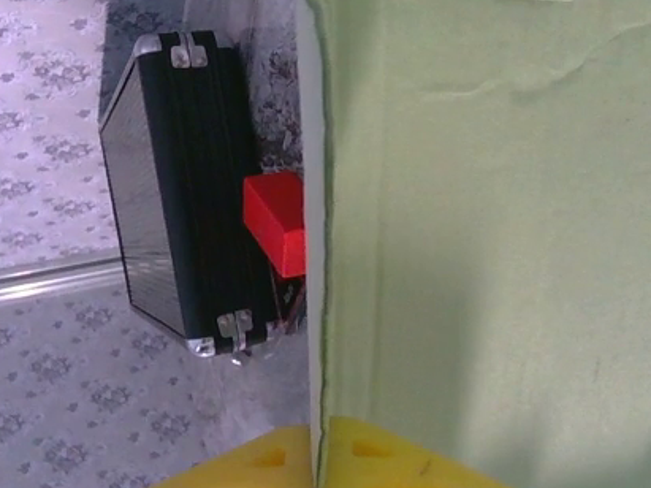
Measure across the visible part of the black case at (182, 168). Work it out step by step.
Actual span ≈ 20.1 cm
Edge pixels: (153, 34), (223, 351)
Apparent span = sqrt((223 - 153)^2 + (351 - 34)^2) = 325 px
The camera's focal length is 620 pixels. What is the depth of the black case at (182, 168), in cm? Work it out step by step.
Distance = focal length * actual span / apparent span = 620 * 20.1 / 325 = 38.3 cm
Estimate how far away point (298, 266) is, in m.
0.32
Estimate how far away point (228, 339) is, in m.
0.39
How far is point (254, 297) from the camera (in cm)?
39.6
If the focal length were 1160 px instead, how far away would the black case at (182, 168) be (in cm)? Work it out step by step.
Distance = focal length * actual span / apparent span = 1160 * 20.1 / 325 = 71.7 cm
